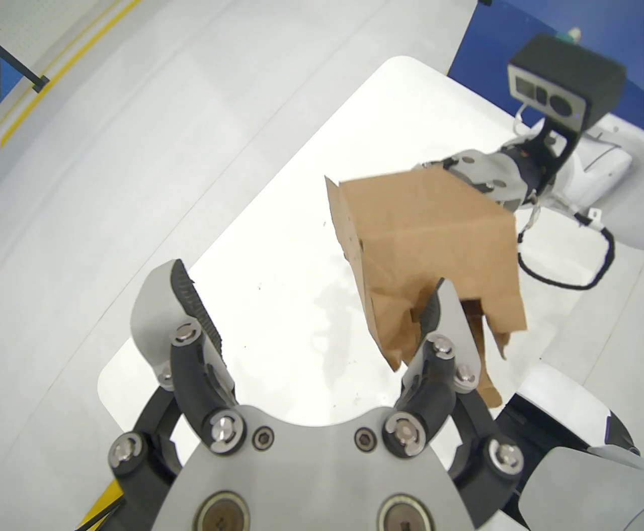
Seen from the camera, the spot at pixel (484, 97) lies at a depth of 541 millimetres.
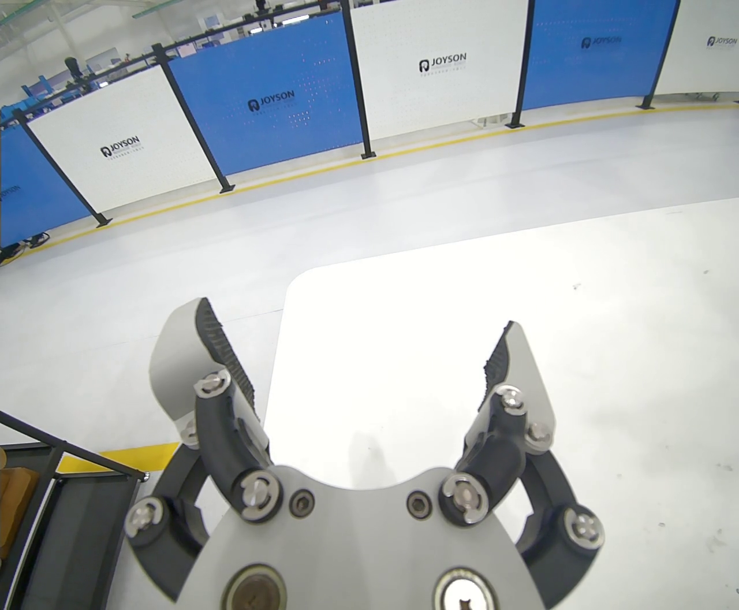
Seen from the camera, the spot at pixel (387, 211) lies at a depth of 1964 millimetres.
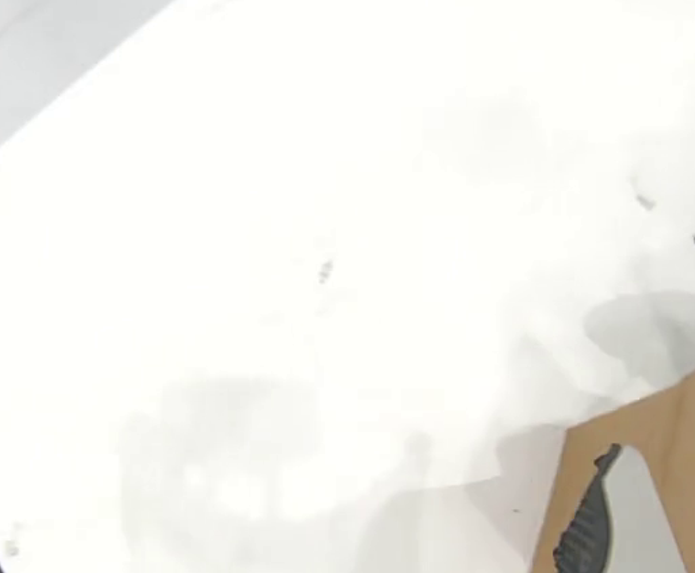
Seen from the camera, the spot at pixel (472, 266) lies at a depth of 312 millimetres.
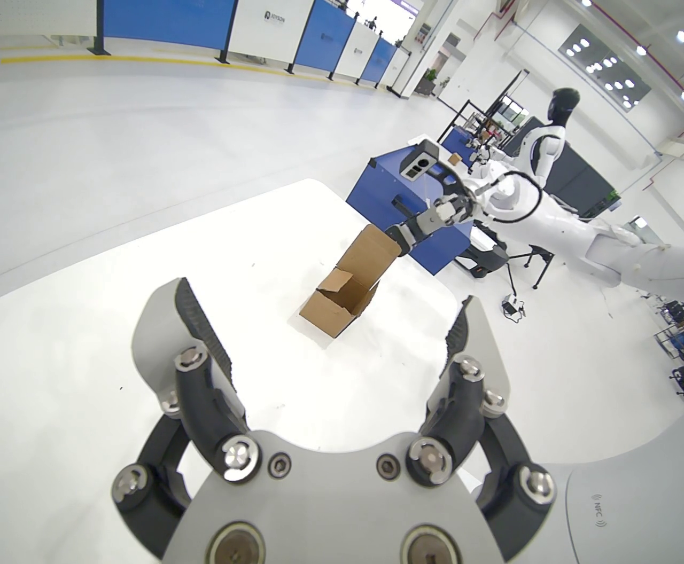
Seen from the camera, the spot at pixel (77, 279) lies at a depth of 337 millimetres.
